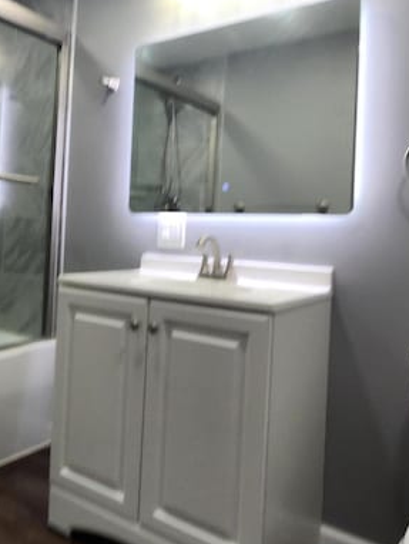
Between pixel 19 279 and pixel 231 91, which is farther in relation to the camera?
pixel 19 279

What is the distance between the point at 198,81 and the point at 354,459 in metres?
1.44

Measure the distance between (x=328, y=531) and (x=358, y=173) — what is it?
1127 mm

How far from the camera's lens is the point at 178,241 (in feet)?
6.29

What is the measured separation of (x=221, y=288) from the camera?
60.9 inches

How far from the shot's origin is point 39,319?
2.31m

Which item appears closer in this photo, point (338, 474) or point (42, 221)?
point (338, 474)

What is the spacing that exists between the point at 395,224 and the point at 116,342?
897mm

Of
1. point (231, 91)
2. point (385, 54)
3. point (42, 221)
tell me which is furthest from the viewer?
point (42, 221)

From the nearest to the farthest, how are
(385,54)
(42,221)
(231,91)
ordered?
1. (385,54)
2. (231,91)
3. (42,221)

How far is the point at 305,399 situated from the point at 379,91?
0.95m

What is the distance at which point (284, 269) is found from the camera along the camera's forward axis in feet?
5.49

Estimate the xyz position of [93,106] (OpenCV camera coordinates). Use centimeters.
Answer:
(-51, -77, 214)

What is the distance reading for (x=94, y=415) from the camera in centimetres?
150

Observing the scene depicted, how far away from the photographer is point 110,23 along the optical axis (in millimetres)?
2061

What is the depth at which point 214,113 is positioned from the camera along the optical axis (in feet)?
6.17

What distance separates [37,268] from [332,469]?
60.5 inches

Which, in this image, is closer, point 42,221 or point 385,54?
point 385,54

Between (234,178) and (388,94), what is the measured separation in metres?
0.58

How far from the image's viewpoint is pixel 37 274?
234 centimetres

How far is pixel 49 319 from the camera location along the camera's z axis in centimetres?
229

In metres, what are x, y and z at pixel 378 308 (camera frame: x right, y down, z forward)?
(0.51, 0.10, 1.55)

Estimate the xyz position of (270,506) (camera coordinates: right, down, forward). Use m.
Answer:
(0.15, 0.57, 1.29)
